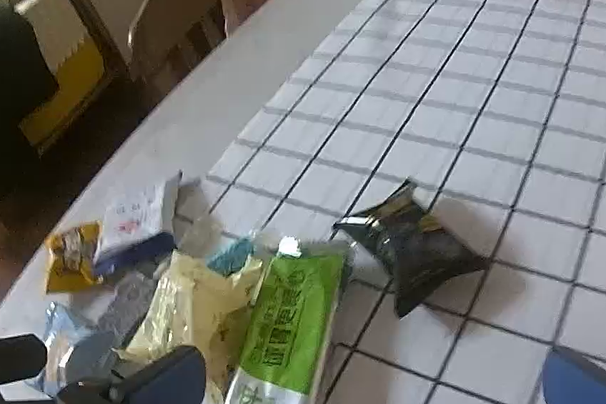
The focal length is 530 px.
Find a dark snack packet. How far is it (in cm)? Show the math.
Location: (417, 252)
Edge pixels: (380, 203), (440, 285)
Apparent size = √((440 - 380)² + (285 - 203)²) = 102 px
Actual size ≈ 5.5 cm
Distance = focal length × actual size / apparent size = 530 × 5.5 / 102 = 28.6 cm
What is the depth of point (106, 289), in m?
0.328
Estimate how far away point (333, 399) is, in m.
0.256
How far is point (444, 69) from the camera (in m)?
0.407
